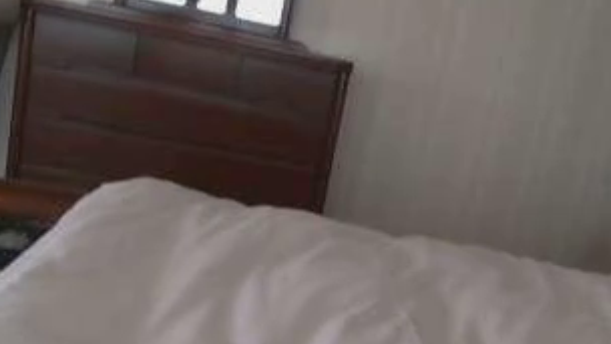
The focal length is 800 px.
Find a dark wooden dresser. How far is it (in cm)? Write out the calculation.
Pixel: (127, 93)
Edge pixels: (16, 86), (336, 128)
Size in pixels = √((336 − 16)² + (128 − 86)²) = 323 px
True size ≈ 113.1 cm
Depth = focal length × true size / size in pixels = 800 × 113.1 / 323 = 280.1 cm
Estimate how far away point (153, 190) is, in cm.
135.1
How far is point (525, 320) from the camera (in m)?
1.101
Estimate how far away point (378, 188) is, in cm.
350.3
